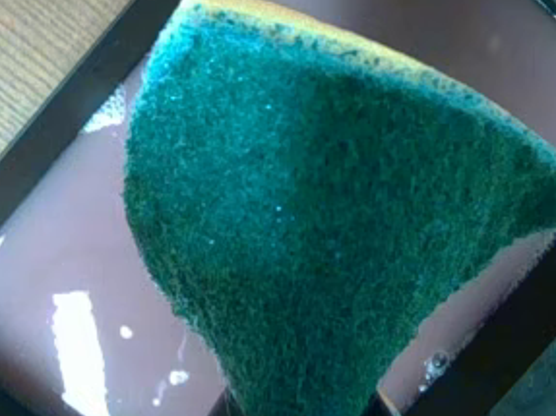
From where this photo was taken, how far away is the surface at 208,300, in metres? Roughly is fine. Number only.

0.07

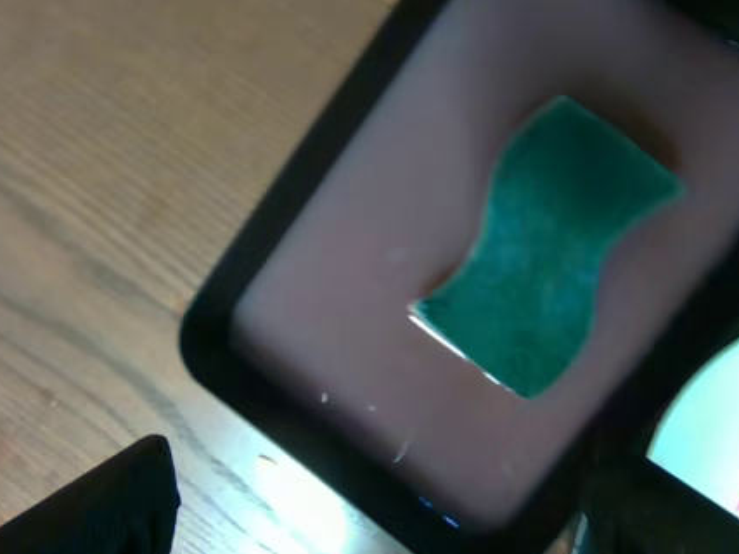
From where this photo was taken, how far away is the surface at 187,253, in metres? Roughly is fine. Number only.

0.30

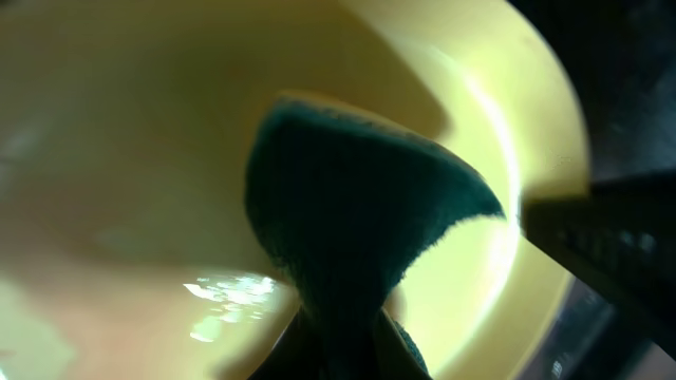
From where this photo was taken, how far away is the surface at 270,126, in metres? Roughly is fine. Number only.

0.09

